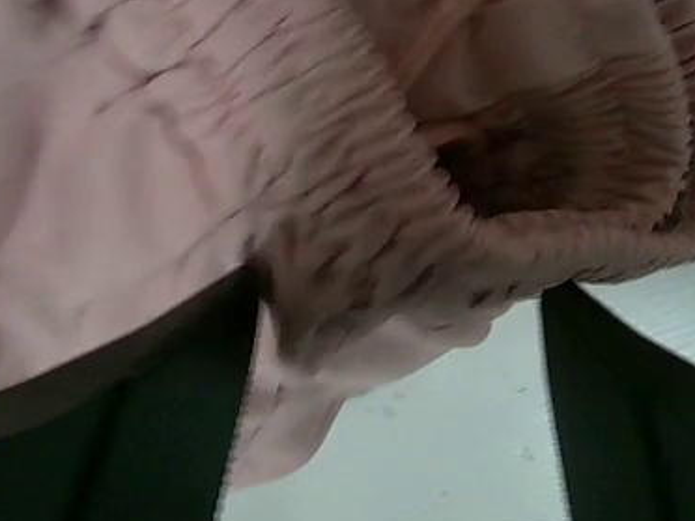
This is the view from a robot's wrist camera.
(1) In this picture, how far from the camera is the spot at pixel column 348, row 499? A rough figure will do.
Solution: Maybe 38 cm.
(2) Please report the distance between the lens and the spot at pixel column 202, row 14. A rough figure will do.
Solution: About 12 cm from the camera.
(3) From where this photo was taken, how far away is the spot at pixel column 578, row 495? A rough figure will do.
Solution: About 12 cm.
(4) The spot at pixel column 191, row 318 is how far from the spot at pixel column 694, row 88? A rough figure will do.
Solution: About 9 cm.
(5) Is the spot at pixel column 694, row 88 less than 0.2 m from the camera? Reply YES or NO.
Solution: YES
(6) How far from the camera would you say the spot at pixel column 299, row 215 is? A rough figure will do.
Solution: Maybe 12 cm.
